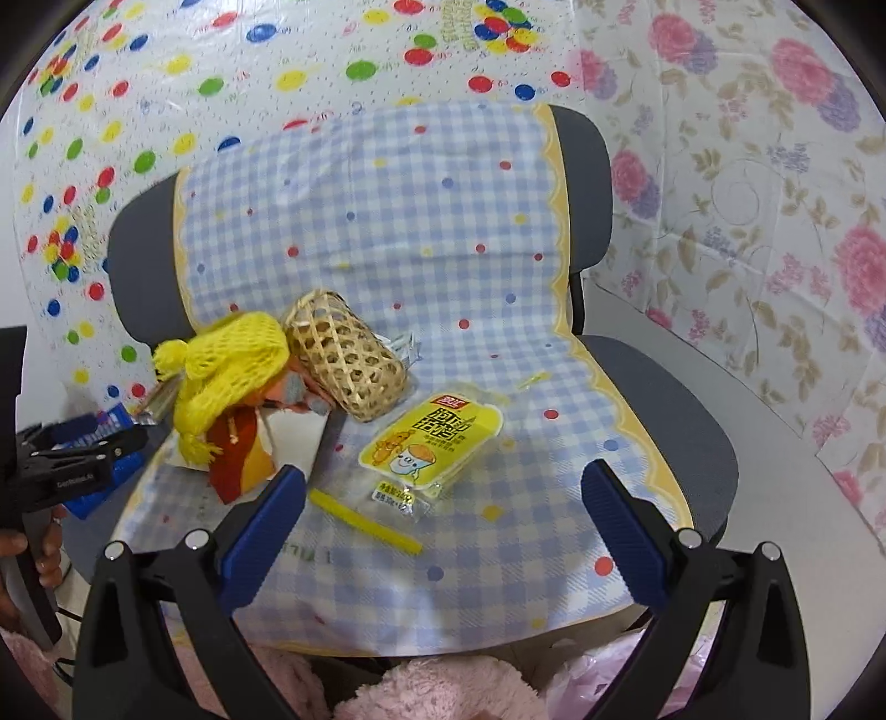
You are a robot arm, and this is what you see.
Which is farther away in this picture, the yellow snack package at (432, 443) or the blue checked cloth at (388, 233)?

blue checked cloth

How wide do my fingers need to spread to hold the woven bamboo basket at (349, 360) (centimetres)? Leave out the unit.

7.2

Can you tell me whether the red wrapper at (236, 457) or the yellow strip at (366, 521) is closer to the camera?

yellow strip

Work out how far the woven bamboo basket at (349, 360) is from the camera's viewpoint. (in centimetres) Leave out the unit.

31.6

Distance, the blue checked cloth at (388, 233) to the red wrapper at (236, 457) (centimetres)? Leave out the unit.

32.1

